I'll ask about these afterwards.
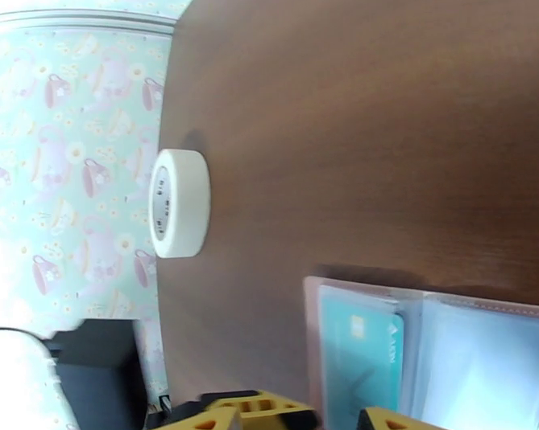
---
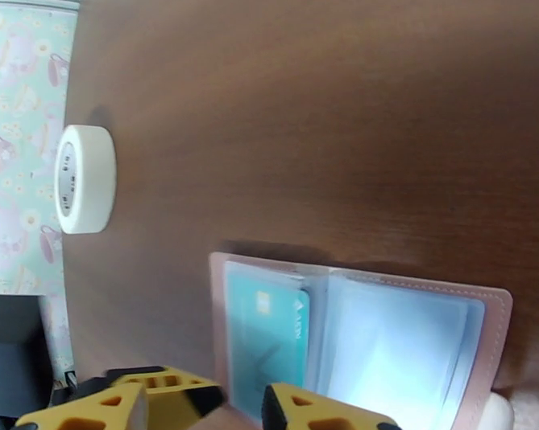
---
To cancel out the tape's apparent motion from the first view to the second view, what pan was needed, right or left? Left.
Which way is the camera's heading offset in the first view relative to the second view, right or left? Left.
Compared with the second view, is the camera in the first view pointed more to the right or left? Left.
